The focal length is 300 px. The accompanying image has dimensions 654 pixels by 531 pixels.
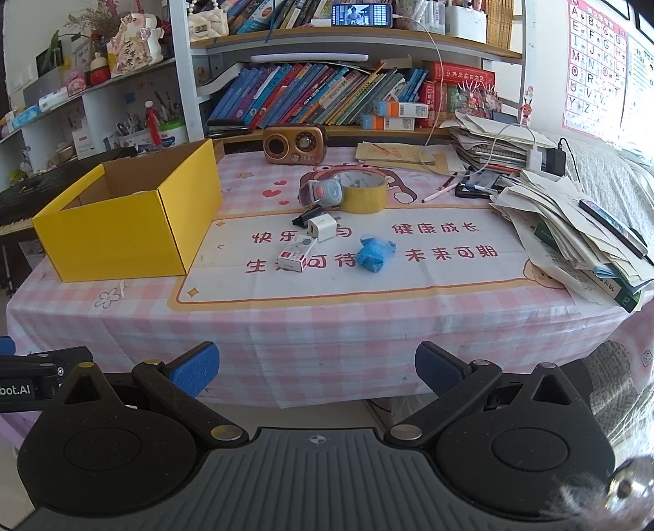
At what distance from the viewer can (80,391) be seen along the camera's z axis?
0.06 metres

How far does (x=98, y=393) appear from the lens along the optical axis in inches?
2.39

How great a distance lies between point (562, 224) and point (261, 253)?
425mm

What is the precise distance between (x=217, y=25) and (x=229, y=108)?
257 millimetres

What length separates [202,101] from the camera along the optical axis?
0.70m

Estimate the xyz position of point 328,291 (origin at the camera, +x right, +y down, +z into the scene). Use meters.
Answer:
(0.012, 0.021, 0.323)

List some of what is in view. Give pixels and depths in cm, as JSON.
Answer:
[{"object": "yellow tape roll", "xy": [361, 191], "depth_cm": 43.1}, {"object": "grey watch-like toy", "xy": [321, 191], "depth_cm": 41.1}, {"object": "small white-and-red carton", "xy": [297, 253], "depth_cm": 35.4}, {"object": "brown retro radio", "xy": [294, 144], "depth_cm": 60.4}, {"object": "black binder clip", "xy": [304, 217], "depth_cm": 41.7}, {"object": "white charger plug", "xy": [321, 229], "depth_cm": 38.1}]

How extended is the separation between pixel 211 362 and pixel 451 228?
0.40m

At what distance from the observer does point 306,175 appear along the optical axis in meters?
0.58

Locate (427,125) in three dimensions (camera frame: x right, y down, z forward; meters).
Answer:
(0.315, -0.416, 0.754)

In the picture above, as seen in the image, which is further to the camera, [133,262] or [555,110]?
[555,110]

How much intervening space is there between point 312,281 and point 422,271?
0.13m

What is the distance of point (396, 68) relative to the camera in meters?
0.69

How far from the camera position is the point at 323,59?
66.4 centimetres

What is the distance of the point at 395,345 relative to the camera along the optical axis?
12.24 inches

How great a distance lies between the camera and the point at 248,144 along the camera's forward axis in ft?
2.54

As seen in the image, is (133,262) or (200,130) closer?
(133,262)

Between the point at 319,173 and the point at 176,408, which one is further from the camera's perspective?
the point at 319,173
